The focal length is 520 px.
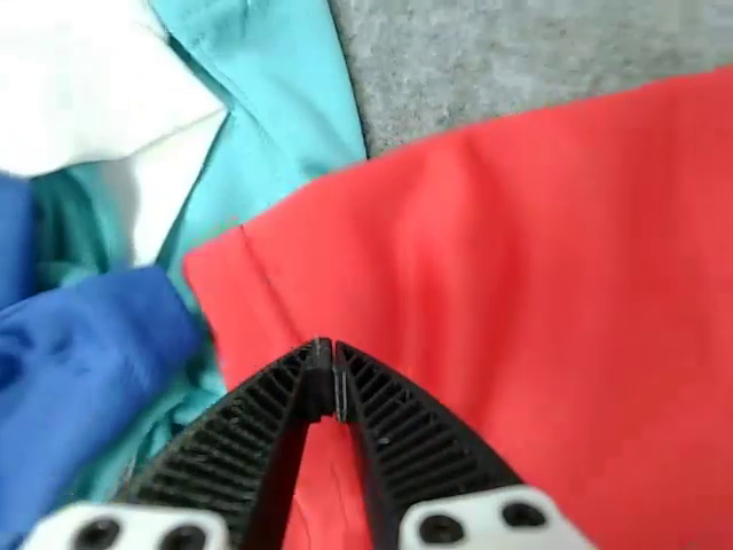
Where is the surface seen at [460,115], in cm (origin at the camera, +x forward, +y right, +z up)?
(16.3, 3.4, 4.8)

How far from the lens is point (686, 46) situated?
16.2 centimetres

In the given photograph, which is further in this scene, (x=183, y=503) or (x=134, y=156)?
(x=134, y=156)

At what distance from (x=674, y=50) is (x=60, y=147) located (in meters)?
0.181

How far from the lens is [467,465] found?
0.085m

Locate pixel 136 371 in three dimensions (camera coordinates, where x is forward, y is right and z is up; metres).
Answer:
(0.128, -0.053, -0.025)

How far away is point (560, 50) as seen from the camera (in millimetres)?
163

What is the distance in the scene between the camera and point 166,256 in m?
0.160

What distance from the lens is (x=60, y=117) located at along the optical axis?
0.138 metres

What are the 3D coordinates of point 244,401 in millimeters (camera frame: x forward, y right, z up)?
(101, -21, -26)

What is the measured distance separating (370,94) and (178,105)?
0.191ft

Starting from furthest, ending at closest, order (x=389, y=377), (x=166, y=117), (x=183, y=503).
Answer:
1. (x=166, y=117)
2. (x=389, y=377)
3. (x=183, y=503)

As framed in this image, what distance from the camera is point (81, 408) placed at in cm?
12.6

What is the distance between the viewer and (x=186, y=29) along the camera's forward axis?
14.9 centimetres

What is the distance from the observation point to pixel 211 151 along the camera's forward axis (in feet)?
0.525

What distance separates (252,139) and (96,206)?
0.049 metres

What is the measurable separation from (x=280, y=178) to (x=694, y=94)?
0.122 m

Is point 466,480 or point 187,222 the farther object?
point 187,222

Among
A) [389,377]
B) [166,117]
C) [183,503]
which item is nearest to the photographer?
[183,503]

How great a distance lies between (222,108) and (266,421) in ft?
0.328

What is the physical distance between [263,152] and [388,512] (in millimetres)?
115

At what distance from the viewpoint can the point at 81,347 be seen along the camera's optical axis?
0.127m
